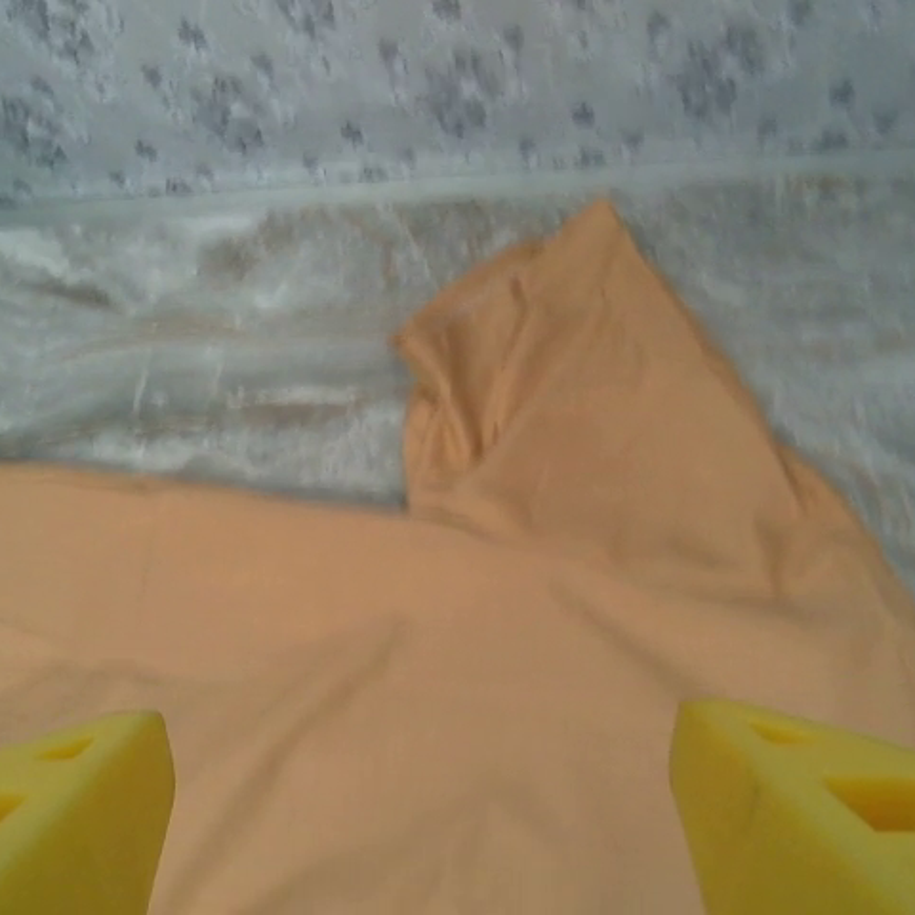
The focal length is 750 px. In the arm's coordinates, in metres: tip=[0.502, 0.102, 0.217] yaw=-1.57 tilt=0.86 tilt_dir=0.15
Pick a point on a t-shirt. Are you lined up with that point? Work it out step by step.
T-shirt: pixel (420, 700)
Spot straight below the gripper: (513, 765)
Gap right in the picture ~ -0.034 m
Gap up in the picture ~ 0.024 m
Picture right, in the arm's axes = (cos(yaw), sin(yaw)) = (cos(-1.57), sin(-1.57)) = (0.001, -1.000)
Picture up, in the arm's axes = (-sin(yaw), cos(yaw)) = (1.000, 0.001)
Move = gap right * picture right + gap up * picture up = -0.034 * (0.001, -1.000) + 0.024 * (1.000, 0.001) = (0.024, 0.034) m
Goal = tip + move = (0.502, 0.102) + (0.024, 0.034) = (0.526, 0.136) m
Distance to move = sqrt(0.024**2 + 0.034**2) = 0.042 m
Lined up (within 0.02 m)? 0.042 >= 0.02, so no
